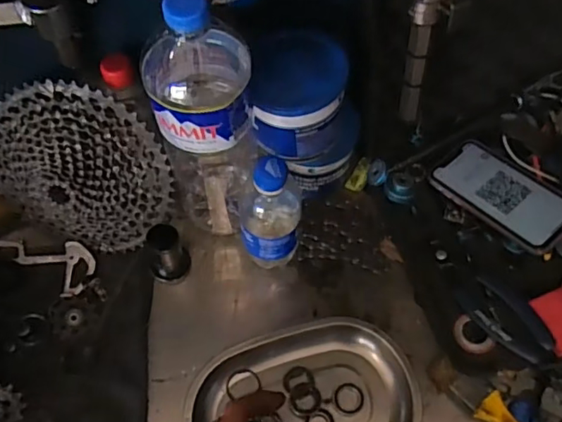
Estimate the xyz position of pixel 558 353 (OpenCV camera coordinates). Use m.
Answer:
(0.256, 0.132, 0.494)

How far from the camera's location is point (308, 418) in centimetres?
52.1

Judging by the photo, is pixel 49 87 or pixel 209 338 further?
pixel 209 338

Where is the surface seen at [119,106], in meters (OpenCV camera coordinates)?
(-0.153, -0.099, 0.512)

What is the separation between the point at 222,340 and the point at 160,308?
0.077 meters

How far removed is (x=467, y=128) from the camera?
63.4 centimetres

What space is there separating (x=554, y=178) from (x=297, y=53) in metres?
0.316

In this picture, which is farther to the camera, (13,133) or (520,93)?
(520,93)

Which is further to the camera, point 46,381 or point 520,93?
point 520,93

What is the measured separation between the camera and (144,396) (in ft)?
1.764

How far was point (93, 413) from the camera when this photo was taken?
1.729 ft

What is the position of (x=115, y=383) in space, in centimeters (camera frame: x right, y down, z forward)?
(-16.6, 17.3, 54.1)

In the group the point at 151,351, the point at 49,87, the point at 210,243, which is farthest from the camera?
the point at 210,243

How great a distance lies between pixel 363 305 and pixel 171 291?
0.694ft

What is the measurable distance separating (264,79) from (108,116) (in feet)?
0.501

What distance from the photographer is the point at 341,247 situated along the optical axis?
612mm

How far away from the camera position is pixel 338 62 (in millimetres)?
511

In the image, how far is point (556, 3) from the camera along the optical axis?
56.9 cm

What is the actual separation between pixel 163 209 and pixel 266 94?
0.546 feet

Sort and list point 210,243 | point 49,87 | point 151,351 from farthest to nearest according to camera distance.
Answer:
point 210,243
point 151,351
point 49,87

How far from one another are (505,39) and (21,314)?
603 millimetres

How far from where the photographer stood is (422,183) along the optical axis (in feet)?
2.005

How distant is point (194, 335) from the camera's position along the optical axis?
572mm
